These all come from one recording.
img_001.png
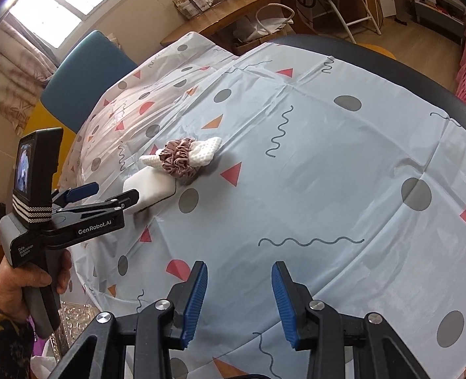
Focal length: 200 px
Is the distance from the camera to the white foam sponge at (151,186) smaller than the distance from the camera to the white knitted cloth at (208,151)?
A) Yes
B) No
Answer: B) No
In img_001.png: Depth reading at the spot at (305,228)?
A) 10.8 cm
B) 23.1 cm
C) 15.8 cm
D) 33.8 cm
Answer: C) 15.8 cm
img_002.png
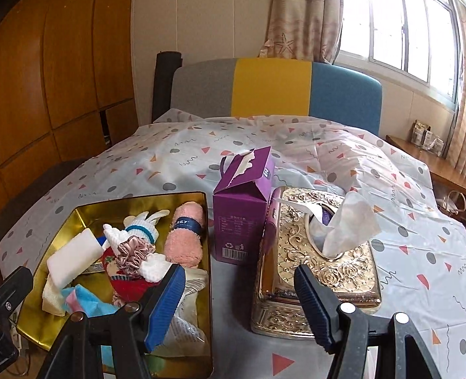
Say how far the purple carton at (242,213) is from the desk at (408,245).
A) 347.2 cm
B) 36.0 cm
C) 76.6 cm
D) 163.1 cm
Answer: B) 36.0 cm
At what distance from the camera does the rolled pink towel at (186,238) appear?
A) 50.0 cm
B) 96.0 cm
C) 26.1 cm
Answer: C) 26.1 cm
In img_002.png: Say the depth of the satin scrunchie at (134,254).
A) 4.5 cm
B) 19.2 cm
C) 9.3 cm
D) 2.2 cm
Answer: B) 19.2 cm
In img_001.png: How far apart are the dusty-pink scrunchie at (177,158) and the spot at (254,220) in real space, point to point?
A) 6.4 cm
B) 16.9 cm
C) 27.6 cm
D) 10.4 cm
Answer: D) 10.4 cm
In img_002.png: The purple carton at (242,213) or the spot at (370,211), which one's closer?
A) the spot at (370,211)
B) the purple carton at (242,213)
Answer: A) the spot at (370,211)
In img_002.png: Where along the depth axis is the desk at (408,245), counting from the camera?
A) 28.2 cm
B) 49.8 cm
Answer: A) 28.2 cm
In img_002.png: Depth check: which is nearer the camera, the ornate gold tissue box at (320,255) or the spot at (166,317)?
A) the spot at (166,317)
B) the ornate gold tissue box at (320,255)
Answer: A) the spot at (166,317)
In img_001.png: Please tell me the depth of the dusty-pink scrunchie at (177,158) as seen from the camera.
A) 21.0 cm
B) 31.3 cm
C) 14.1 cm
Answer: A) 21.0 cm
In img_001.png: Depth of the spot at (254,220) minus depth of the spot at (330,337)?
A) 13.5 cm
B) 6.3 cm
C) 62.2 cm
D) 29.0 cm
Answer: A) 13.5 cm
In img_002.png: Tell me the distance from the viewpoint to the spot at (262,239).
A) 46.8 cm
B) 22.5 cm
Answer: B) 22.5 cm
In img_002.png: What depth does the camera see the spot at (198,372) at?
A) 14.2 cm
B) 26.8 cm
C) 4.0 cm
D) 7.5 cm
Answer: A) 14.2 cm
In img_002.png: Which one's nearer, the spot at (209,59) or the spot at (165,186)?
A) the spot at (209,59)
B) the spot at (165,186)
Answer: B) the spot at (165,186)
